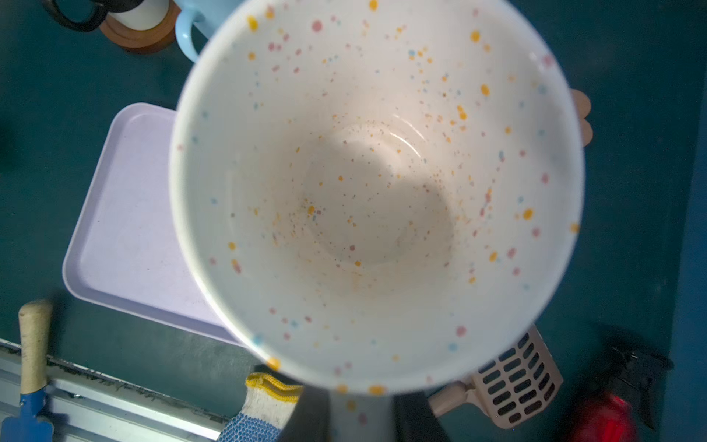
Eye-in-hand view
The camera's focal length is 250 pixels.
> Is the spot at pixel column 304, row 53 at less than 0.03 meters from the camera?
no
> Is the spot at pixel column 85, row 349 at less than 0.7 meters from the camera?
yes
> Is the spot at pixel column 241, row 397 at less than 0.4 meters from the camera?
yes
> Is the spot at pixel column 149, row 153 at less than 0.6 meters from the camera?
yes
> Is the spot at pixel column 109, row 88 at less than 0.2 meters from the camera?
no
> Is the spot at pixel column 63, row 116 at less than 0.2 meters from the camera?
no
